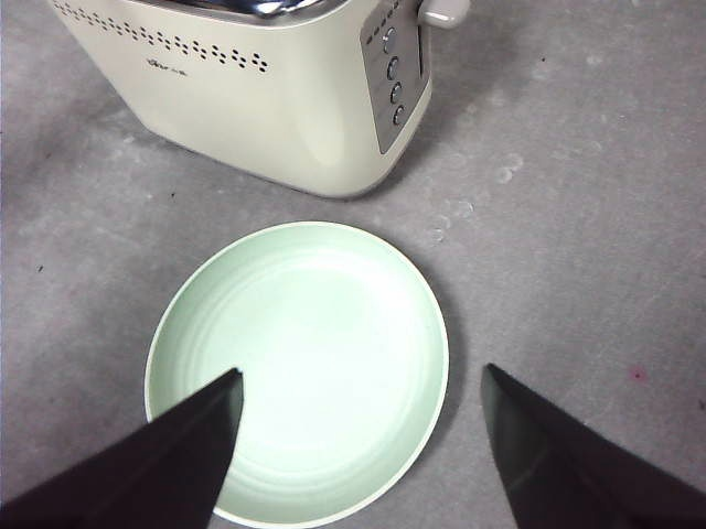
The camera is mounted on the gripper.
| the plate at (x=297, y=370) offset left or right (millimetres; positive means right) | -45 |
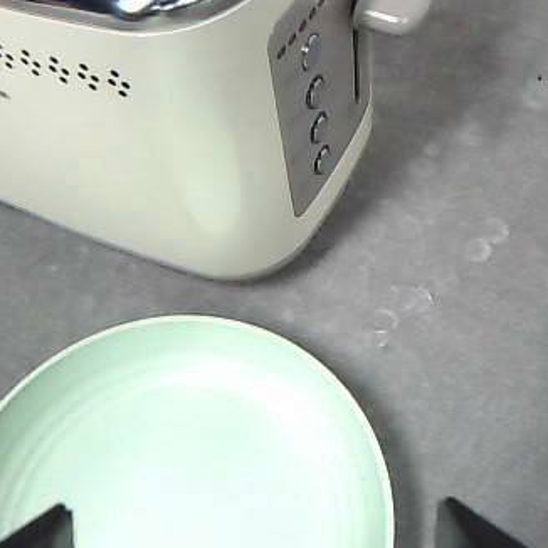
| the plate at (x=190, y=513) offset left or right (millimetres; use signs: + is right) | -30 |
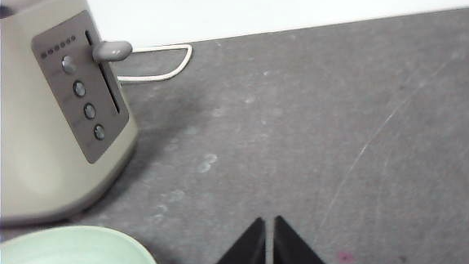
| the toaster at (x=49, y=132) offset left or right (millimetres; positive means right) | -167 |
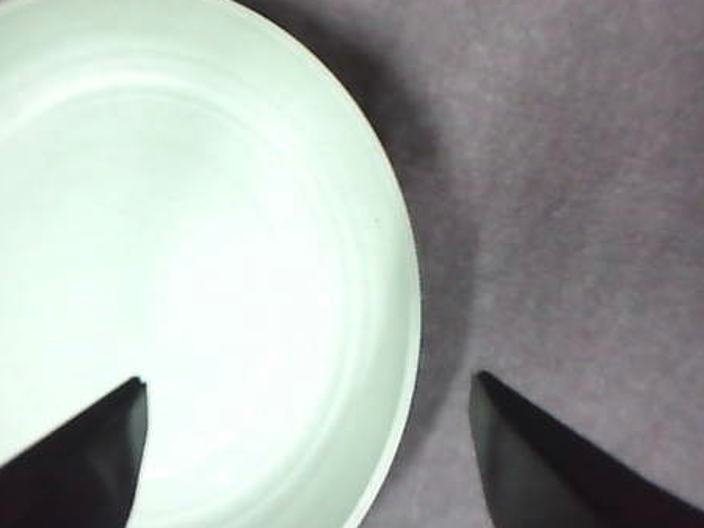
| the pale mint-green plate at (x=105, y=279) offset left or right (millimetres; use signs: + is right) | -67 |
